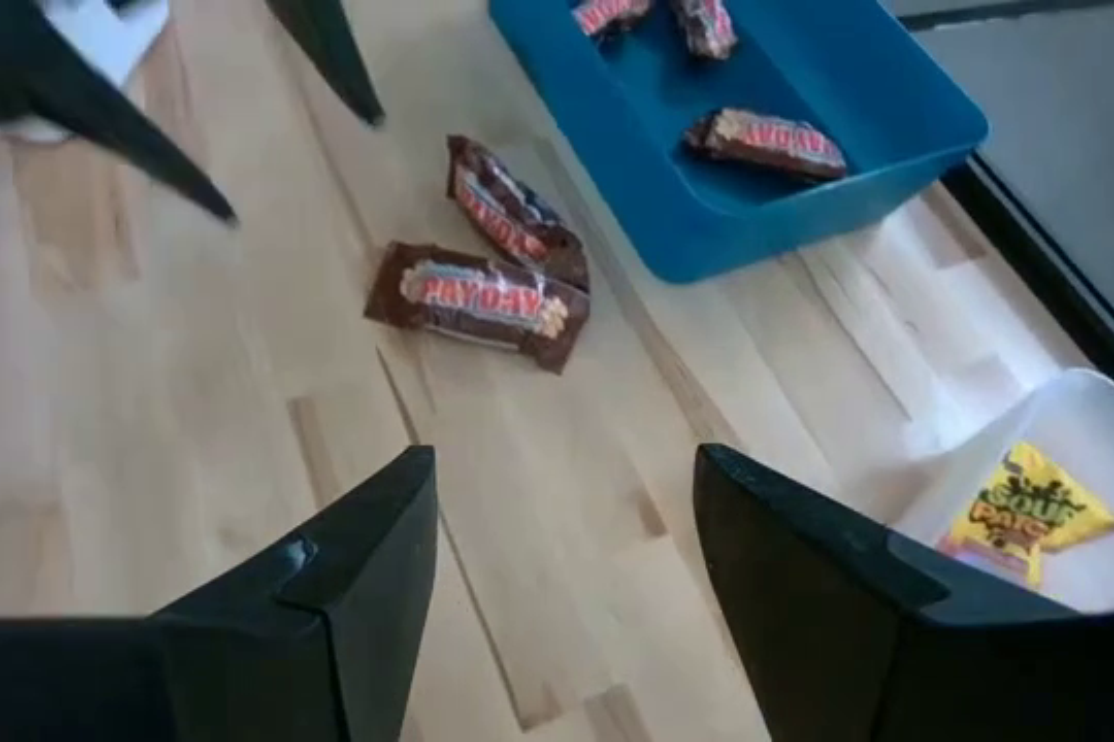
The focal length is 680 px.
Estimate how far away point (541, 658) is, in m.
0.256
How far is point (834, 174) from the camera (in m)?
0.374
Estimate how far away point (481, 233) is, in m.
0.337
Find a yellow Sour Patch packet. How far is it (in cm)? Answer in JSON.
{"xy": [1034, 514], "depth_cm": 28.4}
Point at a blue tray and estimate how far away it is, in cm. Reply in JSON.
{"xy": [828, 69], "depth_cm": 41.6}
